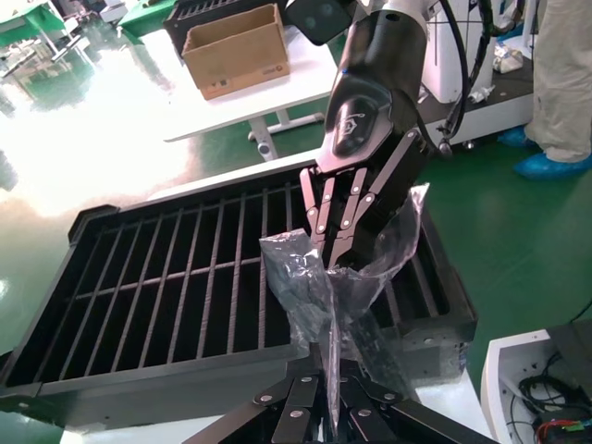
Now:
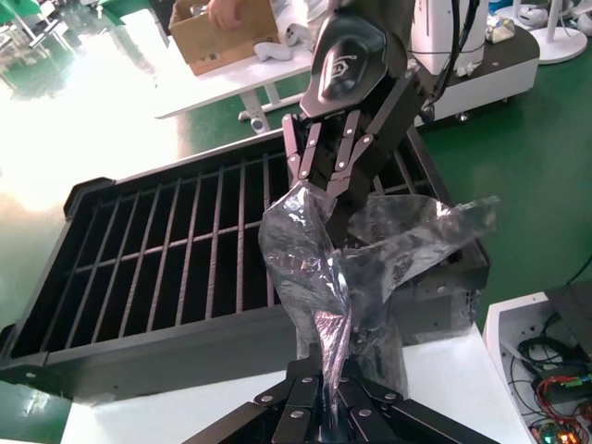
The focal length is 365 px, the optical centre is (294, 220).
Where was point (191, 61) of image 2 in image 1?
[201, 86]
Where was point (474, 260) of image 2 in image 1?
[462, 314]
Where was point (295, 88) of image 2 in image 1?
[305, 110]
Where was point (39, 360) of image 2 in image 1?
[32, 391]
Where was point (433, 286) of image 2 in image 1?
[420, 338]
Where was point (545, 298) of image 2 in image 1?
[547, 336]
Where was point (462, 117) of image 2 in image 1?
[469, 145]
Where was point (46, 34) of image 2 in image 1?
[68, 49]
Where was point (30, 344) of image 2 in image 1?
[26, 371]
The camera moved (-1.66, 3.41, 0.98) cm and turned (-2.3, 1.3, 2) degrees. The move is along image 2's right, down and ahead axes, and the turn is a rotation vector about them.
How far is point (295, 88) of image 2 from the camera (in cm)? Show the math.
Match in image 1: (305, 110)
Lens distortion: small
With the camera's turn undone = (305, 110) rotated by (2.3, -1.3, -2) degrees = (293, 94)
Shift in y = 94 - 88 = 6 px, too small to triangulate
Depth: about 241.3 cm
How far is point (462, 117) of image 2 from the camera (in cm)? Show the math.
Match in image 1: (469, 145)
Lens distortion: small
With the camera's turn undone = (469, 145) rotated by (2.3, -1.3, -2) degrees = (458, 125)
Shift in y = 125 - 117 = 8 px, too small to triangulate
Depth: about 171.9 cm
